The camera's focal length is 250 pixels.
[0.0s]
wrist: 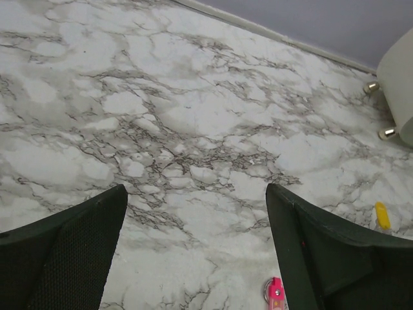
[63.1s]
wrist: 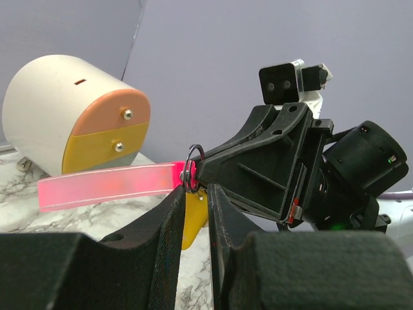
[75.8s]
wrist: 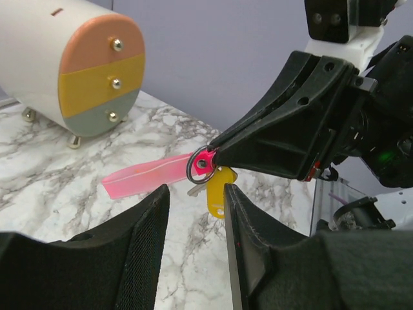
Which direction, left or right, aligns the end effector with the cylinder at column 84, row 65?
left
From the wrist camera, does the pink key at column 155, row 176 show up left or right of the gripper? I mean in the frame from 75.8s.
left
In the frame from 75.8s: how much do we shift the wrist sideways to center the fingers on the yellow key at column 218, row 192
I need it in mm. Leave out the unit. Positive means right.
15
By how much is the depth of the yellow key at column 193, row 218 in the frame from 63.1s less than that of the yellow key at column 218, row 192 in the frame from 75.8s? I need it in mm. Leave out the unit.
43
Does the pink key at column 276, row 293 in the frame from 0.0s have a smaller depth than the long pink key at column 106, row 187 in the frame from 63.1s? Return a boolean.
false
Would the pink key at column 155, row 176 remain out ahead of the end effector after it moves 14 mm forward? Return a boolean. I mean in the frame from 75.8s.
true
